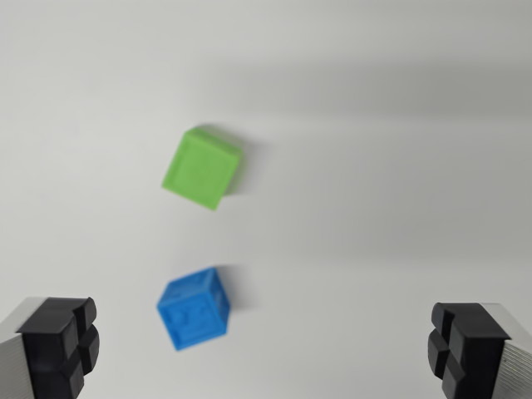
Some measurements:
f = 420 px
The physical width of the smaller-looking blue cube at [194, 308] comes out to 7.3 cm.
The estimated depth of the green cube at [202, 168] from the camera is 37.5 cm.
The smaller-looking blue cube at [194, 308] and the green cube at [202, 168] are 13.7 cm apart.
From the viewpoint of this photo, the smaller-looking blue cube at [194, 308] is 40.7 cm away.
